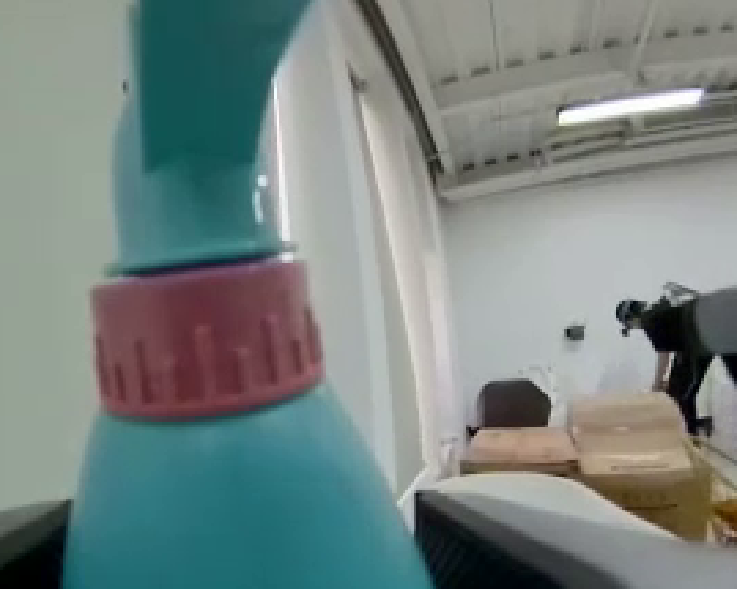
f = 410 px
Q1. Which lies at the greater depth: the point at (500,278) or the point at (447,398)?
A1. point at (500,278)

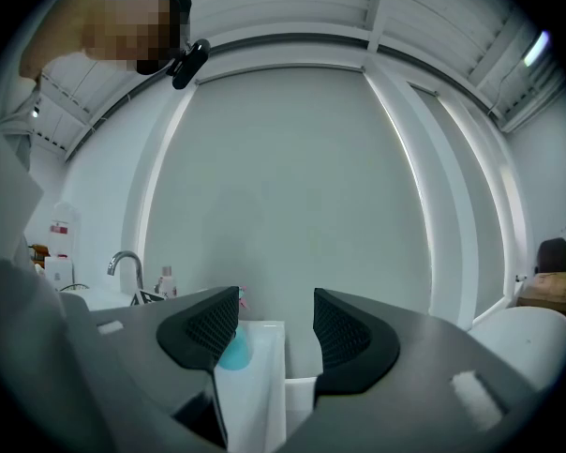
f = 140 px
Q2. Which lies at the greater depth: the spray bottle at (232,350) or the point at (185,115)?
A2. point at (185,115)

